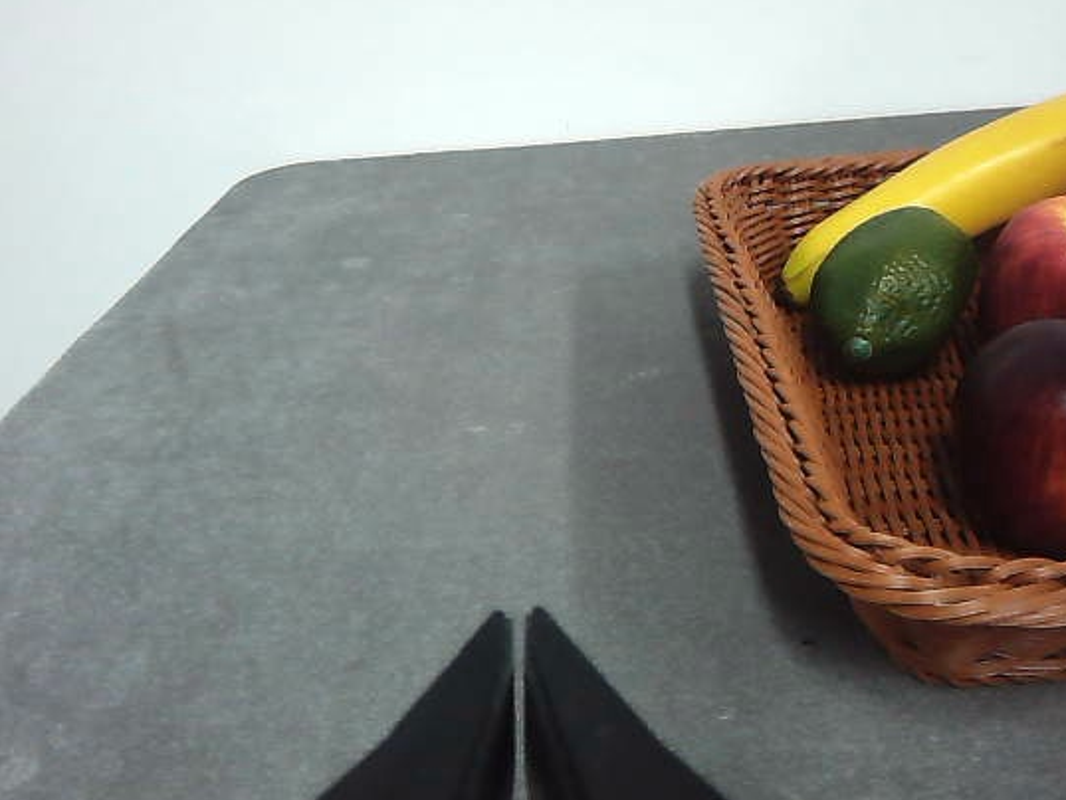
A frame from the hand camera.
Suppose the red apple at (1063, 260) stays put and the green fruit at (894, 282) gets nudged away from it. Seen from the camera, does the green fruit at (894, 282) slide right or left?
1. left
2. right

1

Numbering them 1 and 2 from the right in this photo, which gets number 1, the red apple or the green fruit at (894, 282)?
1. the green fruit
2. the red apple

2

